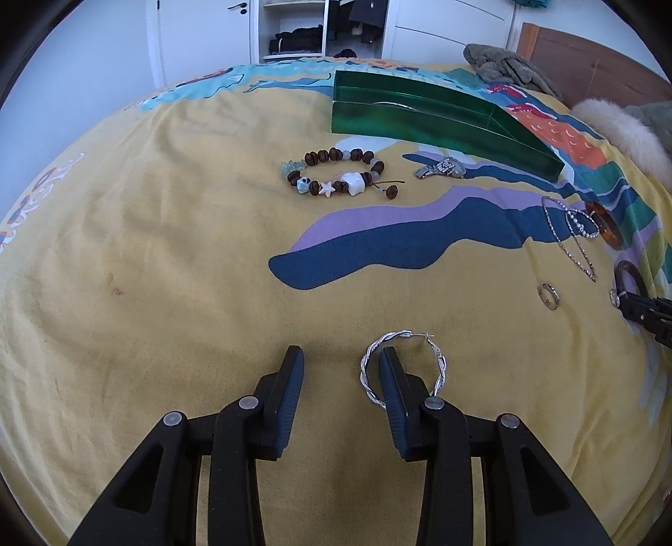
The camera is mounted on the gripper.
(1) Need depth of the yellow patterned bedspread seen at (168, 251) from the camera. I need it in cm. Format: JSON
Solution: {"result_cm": 13.1}
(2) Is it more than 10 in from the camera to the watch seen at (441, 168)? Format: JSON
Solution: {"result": false}
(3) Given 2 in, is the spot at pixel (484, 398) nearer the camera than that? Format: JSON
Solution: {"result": false}
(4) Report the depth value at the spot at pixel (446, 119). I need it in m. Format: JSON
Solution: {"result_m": 0.199}
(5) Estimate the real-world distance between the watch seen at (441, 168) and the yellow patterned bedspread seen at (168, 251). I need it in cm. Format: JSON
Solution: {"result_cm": 21.2}
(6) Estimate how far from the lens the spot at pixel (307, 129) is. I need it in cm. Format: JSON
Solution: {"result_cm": 21.9}
